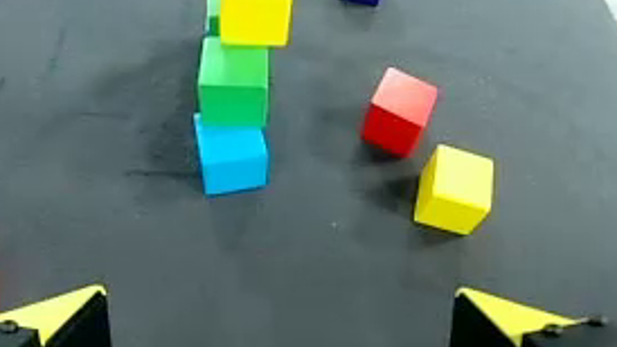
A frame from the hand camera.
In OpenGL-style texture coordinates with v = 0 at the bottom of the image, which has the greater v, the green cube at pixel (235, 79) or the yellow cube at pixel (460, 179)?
The green cube.
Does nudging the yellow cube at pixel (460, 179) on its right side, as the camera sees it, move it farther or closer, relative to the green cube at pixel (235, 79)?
Closer.
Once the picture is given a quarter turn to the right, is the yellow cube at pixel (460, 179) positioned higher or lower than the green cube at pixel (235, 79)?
Lower.
